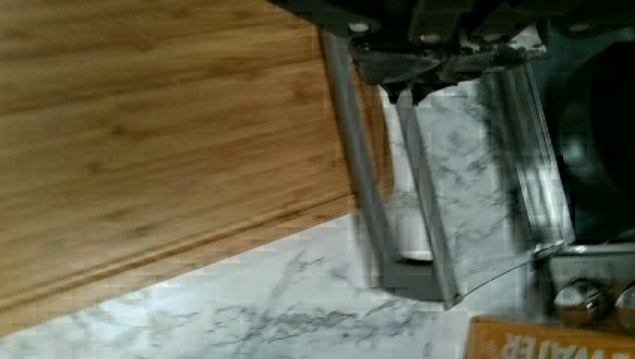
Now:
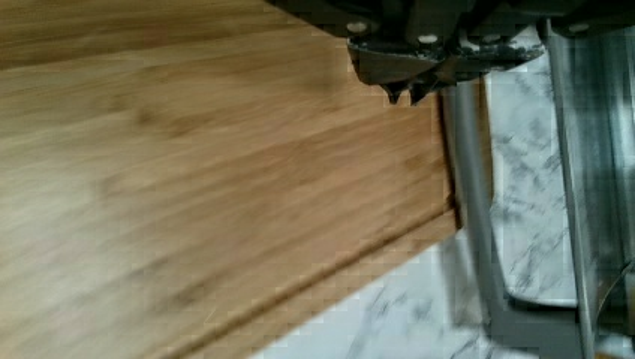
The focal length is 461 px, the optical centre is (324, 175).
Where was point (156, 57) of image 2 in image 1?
[126, 97]
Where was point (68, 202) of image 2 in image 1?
[73, 174]
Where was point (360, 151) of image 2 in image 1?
[269, 151]
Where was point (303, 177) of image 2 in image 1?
[223, 166]
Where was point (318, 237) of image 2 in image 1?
[234, 205]
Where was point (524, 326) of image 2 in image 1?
[402, 276]
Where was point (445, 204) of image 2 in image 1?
[347, 190]
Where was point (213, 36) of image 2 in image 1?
[162, 84]
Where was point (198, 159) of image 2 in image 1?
[150, 153]
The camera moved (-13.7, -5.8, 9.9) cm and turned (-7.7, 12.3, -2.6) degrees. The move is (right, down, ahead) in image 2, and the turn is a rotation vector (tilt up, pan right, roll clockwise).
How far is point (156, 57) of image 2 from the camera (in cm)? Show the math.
Match in image 1: (126, 97)
Lens distortion: small
Corrected for the turn = (126, 97) rotated by (7.7, -12.3, 2.6) degrees = (-10, 3)
Disparity in x = -10 - 156 = -166 px
Pixels from centre = -10 - 324 = -334 px
Depth = (focal length * move right - pixels from centre * move ahead) / disparity = (461 * (-13.7) - (-334) * 9.9) / (-166) = (-6315.7 - (-3306.6)) / (-166) = -3009.1 / (-166) = 18.1 cm
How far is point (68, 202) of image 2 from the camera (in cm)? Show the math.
Match in image 1: (73, 174)
Lens distortion: small
Corrected for the turn = (73, 174) rotated by (7.7, -12.3, 2.6) degrees = (-77, 90)
Disparity in x = -77 - 68 = -145 px
Pixels from centre = -77 - 324 = -401 px
Depth = (focal length * move right - pixels from centre * move ahead) / disparity = (461 * (-13.7) - (-401) * 9.9) / (-145) = (-6315.7 - (-3969.9)) / (-145) = -2345.8 / (-145) = 16.2 cm
